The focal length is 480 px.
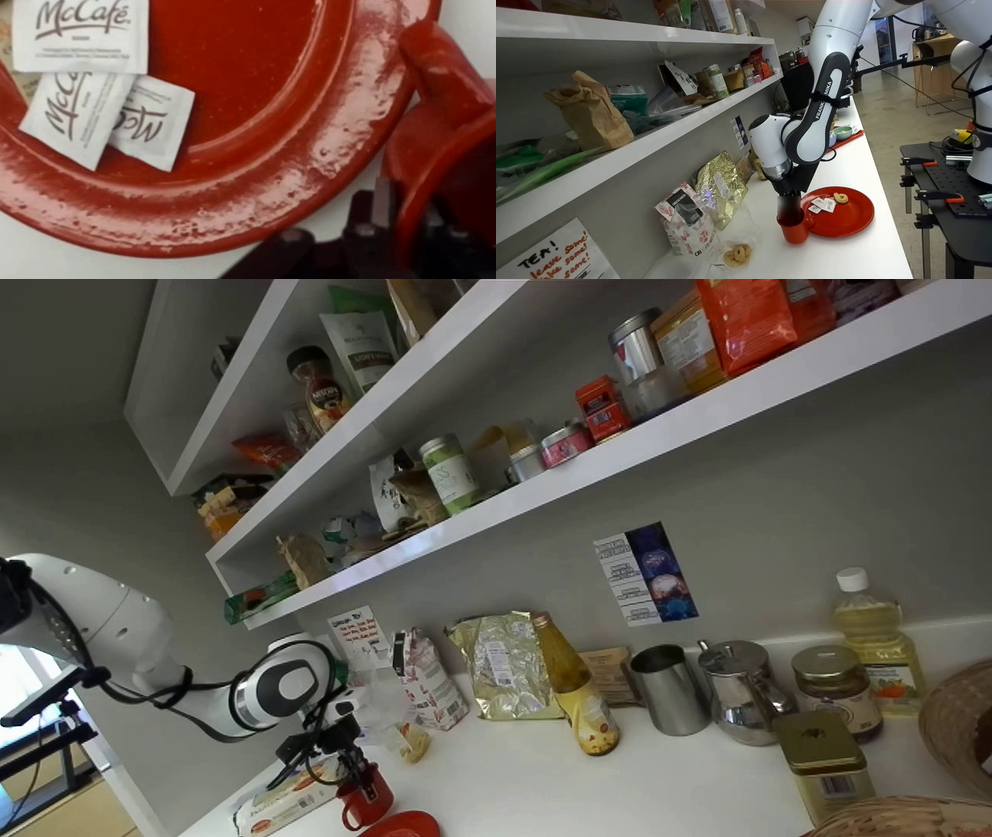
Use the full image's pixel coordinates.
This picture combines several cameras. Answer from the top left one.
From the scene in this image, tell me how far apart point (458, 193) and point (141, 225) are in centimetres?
15.2

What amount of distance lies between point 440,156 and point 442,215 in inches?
0.98

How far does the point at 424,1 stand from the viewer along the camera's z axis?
189 mm

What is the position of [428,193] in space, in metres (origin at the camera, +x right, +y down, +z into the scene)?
(0.049, 0.015, 0.127)

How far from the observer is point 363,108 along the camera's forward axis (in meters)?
0.207

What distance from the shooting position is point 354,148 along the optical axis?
0.690ft

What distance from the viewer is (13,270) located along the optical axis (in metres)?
0.287

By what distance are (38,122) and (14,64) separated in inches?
1.14

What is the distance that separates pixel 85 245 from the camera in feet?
0.825

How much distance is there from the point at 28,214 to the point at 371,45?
18.6 centimetres

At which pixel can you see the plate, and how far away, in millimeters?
(249, 46), 227 millimeters

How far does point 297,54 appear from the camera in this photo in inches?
8.80

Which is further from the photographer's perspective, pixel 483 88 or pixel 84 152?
pixel 84 152

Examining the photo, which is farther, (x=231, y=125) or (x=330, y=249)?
(x=231, y=125)

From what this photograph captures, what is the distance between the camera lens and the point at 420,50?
0.153 m

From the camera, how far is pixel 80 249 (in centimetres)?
27.5

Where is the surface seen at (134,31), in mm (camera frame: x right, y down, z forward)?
(-51, -49, 230)

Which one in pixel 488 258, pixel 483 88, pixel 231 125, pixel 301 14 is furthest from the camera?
pixel 231 125
